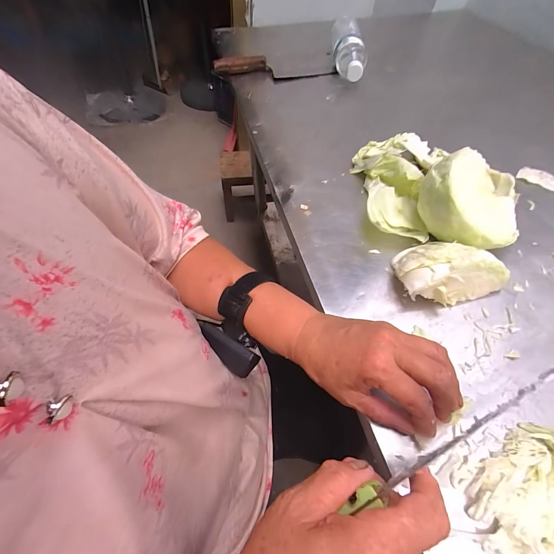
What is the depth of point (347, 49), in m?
0.649
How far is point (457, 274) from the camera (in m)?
0.297
